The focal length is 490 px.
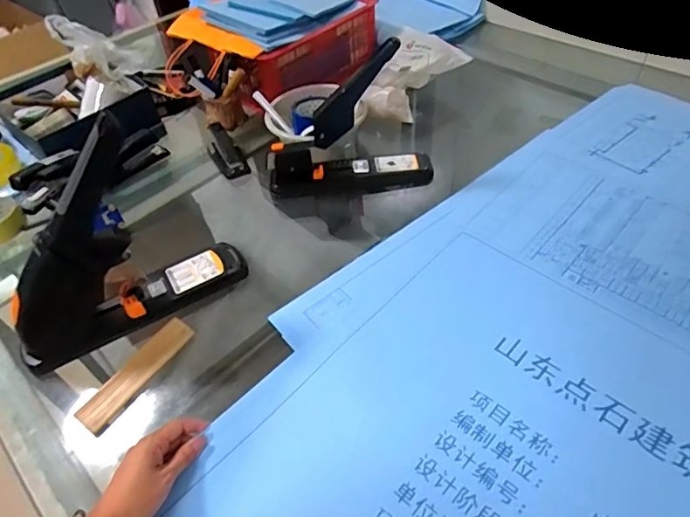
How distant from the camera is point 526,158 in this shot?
2.905ft

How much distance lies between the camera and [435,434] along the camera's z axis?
565 mm

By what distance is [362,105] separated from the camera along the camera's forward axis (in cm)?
95.3

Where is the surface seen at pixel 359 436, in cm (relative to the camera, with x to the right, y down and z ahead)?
(1.7, 20.9, 57.5)

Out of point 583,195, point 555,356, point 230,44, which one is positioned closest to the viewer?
point 555,356

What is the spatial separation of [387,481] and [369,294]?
0.860ft

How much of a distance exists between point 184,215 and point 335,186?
0.712m

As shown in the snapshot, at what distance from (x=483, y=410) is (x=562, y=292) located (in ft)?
0.721

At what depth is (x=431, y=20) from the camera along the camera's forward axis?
1.336 m

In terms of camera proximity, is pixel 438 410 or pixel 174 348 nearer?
pixel 438 410

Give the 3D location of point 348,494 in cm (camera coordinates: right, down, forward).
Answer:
(0.3, 25.9, 53.7)

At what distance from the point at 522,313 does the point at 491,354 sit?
3.19 inches

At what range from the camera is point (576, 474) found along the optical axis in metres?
0.525

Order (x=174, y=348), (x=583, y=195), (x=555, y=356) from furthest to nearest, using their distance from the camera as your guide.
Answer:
(x=583, y=195) → (x=174, y=348) → (x=555, y=356)

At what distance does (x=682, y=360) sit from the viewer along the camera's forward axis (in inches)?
23.76

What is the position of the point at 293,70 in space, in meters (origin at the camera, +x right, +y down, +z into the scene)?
(-0.110, -0.403, 1.050)

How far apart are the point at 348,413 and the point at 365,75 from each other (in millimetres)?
506

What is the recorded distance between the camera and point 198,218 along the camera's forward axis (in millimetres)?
1475

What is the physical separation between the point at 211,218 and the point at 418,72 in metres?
1.264

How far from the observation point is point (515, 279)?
707mm

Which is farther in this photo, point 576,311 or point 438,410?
point 576,311

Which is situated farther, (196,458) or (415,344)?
(415,344)

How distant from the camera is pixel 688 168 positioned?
2.797 ft
